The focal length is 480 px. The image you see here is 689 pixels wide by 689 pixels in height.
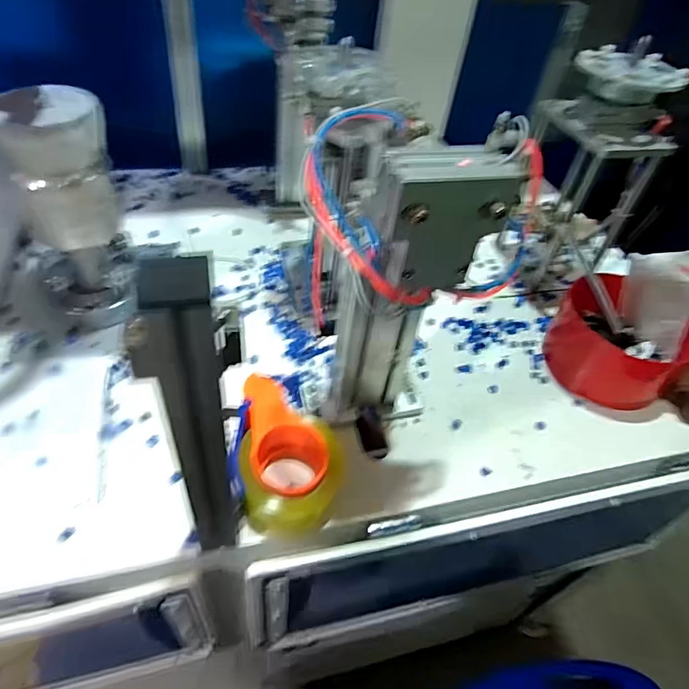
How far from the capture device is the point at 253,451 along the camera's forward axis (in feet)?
1.708

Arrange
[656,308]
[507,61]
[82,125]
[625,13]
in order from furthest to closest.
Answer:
[625,13] > [507,61] > [656,308] > [82,125]

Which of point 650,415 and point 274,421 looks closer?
point 274,421

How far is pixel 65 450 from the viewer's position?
549 mm

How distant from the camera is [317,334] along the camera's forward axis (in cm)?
70.9

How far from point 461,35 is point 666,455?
0.734 metres

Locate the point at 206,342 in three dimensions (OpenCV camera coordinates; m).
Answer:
(-0.083, -0.002, 0.291)

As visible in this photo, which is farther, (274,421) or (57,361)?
(57,361)

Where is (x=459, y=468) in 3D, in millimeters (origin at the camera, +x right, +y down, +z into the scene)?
(138, 145, 599)

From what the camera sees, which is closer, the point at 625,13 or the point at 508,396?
the point at 508,396

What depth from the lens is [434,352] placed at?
2.320 ft

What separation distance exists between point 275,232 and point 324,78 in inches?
14.22

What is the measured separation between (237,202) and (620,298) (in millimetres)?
669

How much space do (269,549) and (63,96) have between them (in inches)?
21.28

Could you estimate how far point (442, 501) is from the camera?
0.564 metres

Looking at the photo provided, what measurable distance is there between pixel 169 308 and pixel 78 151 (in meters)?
0.371

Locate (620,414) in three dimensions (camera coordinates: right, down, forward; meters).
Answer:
(0.384, 0.094, 0.696)

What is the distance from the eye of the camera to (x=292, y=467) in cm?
57.5

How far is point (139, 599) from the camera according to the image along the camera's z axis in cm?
50.1

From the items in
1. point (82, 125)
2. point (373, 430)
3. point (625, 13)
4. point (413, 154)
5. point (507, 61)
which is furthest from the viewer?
point (625, 13)

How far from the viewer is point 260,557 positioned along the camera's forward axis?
0.519 metres

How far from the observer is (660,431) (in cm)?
65.6

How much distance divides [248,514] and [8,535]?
0.235 meters
